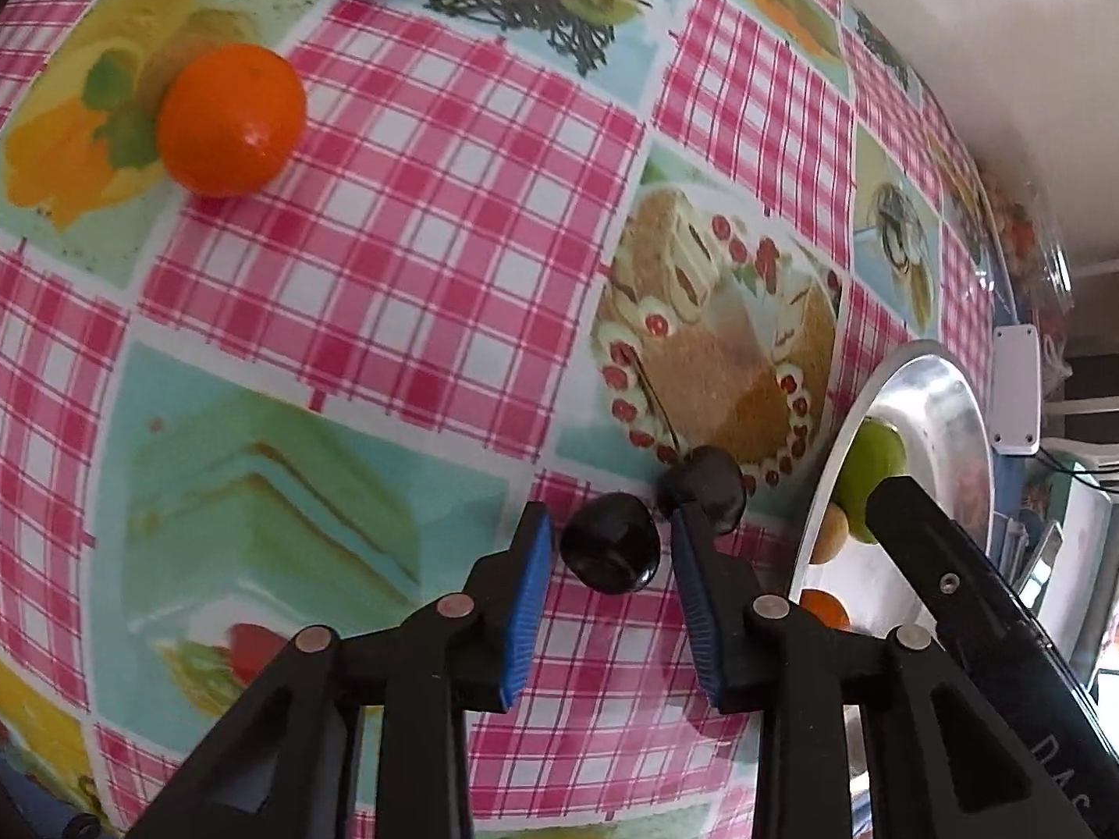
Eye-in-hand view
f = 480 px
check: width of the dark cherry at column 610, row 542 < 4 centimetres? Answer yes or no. Yes
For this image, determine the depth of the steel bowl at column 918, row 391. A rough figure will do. 22 centimetres
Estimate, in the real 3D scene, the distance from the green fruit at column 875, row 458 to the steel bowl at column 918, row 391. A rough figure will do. 9 centimetres
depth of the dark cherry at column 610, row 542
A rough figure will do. 12 centimetres
